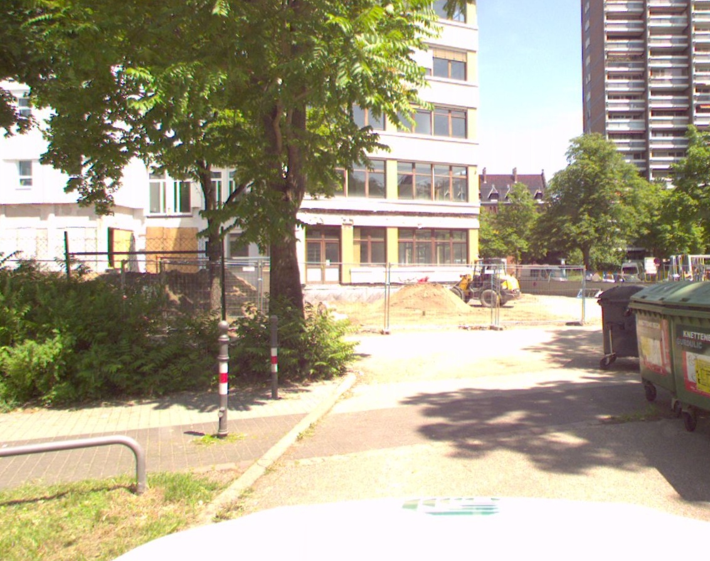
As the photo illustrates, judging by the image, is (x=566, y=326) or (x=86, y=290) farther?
(x=566, y=326)

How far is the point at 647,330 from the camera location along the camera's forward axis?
21.7 feet

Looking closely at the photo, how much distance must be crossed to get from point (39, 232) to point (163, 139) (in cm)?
3550

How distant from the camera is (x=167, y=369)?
907 centimetres

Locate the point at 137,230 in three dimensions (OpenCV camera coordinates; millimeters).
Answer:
(-14030, -3309, 43086)

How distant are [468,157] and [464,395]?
3367 centimetres

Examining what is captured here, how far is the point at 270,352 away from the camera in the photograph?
28.8 feet

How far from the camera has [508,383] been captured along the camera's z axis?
8.83 metres

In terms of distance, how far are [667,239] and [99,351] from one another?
60.4 metres

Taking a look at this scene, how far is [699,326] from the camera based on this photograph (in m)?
5.20

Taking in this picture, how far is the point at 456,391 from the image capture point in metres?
8.22

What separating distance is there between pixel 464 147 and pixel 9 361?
35.0 metres

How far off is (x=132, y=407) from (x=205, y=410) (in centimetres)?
110

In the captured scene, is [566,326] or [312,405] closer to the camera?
[312,405]

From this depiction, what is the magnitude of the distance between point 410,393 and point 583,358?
475 cm

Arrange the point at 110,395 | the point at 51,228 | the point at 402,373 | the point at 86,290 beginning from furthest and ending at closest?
1. the point at 51,228
2. the point at 402,373
3. the point at 86,290
4. the point at 110,395

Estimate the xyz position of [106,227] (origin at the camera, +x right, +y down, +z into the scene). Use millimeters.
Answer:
(-14878, -3278, 40314)

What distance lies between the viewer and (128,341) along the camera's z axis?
339 inches

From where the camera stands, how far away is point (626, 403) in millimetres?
6942

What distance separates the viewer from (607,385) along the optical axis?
8268 mm

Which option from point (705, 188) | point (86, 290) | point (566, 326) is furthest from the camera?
point (705, 188)

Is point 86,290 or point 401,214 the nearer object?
point 86,290

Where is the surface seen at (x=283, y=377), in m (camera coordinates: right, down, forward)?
(-0.92, 1.35, 8.84)
